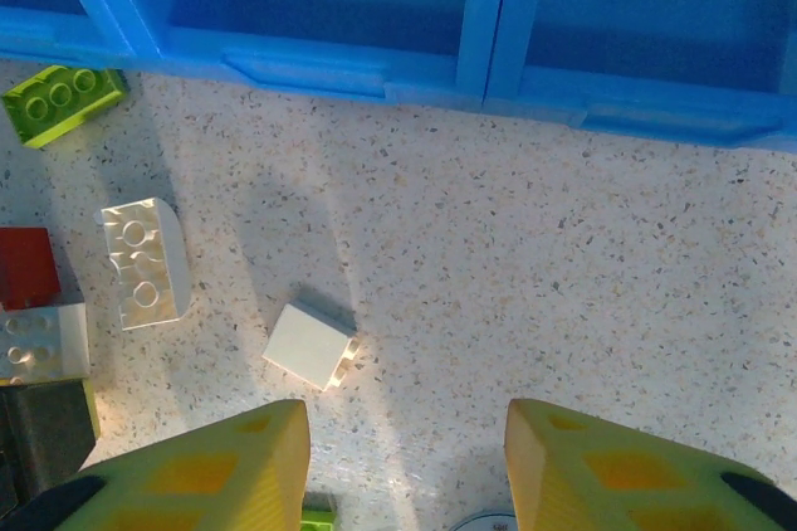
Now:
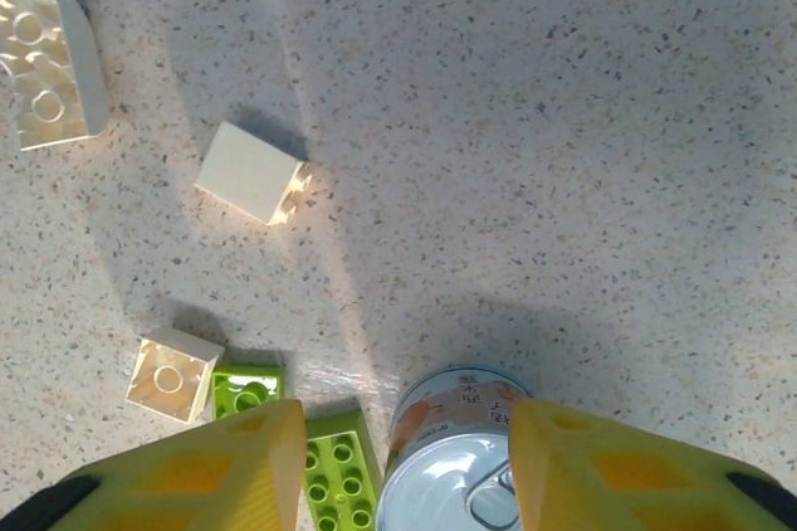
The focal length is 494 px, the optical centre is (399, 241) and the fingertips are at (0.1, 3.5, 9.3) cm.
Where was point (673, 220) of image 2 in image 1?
[679, 382]
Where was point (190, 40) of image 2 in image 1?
[258, 231]
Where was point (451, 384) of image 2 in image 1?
out of view
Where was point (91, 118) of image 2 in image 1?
[179, 303]
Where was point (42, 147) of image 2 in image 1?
[139, 327]
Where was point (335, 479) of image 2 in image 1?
out of view
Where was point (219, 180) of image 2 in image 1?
[283, 352]
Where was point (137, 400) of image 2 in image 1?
out of view
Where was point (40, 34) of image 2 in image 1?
[143, 238]
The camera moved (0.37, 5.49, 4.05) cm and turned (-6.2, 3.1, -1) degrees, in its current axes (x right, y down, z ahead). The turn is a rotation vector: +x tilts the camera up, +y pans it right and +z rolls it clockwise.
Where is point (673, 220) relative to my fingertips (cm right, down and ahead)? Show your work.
Same point in image 1: (679, 382)
Lens distortion: small
Without the rotation = (679, 382) rotated by (6.2, -3.1, 1) degrees = (637, 327)
Disparity in y = 327 - 220 = 107 px
Pixels from centre = 327 - 241 = 86 px
Depth = (focal length * move down - pixels from centre * move ahead) / disparity = (494 * 5.49 - 86 * 4.05) / 107 = (2712.06 - 348.3) / 107 = 2363.76 / 107 = 22.1 cm
Right of the camera = (x - centre x) * depth / focal length = (673 - 399) * 22.1 / 494 = 12.3 cm
Down from the camera = (y - centre y) * depth / focal length = (220 - 241) * 22.1 / 494 = -0.9 cm
From the fingertips = (right, down, depth) - fingertips = (12.3, -0.9, 22.1) - (0.1, 3.5, 9.3) = (12.2, -4.4, 12.8) cm
Would the fingertips close on that exact spot? no
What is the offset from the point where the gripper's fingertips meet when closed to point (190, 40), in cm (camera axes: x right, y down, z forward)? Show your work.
Same point in image 1: (258, 231)
Lens distortion: small
Without the rotation = (258, 231) rotated by (6.2, -3.1, 1) degrees = (228, 174)
Disparity in y = 174 - 40 = 134 px
Pixels from centre = 174 - 241 = -67 px
Depth = (focal length * move down - pixels from centre * move ahead) / disparity = (494 * 5.49 - (-67) * 4.05) / 134 = (2712.06 - (-271.35)) / 134 = 2983.41 / 134 = 22.3 cm
Right of the camera = (x - centre x) * depth / focal length = (190 - 399) * 22.3 / 494 = -9.4 cm
Down from the camera = (y - centre y) * depth / focal length = (40 - 241) * 22.3 / 494 = -9.1 cm
From the fingertips = (right, down, depth) - fingertips = (-9.4, -9.1, 22.3) - (0.1, 3.5, 9.3) = (-9.5, -12.6, 13.0) cm
Would the fingertips close on that exact spot? no
